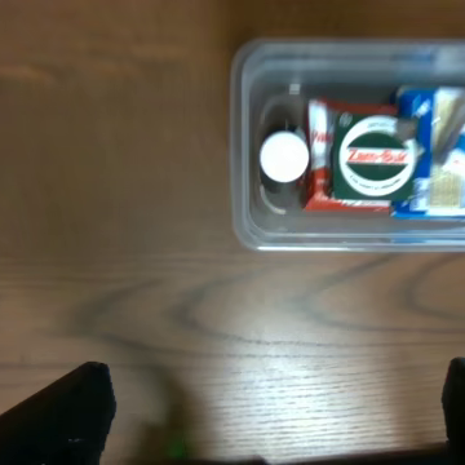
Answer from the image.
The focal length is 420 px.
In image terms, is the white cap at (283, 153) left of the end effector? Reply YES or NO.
NO
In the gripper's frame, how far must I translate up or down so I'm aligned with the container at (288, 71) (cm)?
4.3 centimeters up
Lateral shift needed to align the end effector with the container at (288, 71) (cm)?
1.6 centimeters right
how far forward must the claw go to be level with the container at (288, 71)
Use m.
0.263 meters
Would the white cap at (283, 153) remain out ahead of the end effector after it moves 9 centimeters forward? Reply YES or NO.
YES
